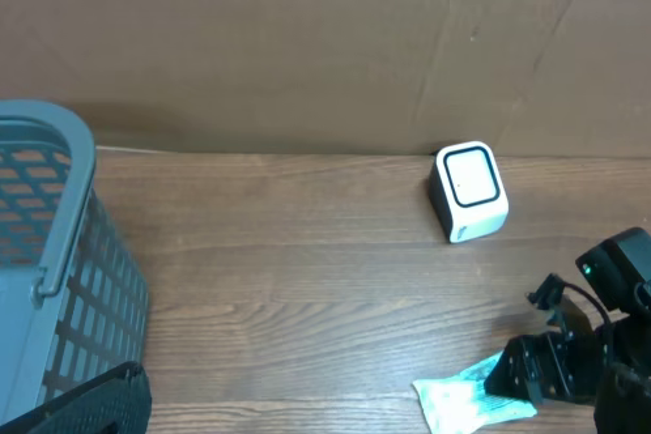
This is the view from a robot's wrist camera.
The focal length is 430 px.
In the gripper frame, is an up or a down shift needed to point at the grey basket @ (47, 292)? down
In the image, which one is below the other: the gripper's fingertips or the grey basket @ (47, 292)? the gripper's fingertips
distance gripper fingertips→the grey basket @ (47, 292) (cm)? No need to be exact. 30
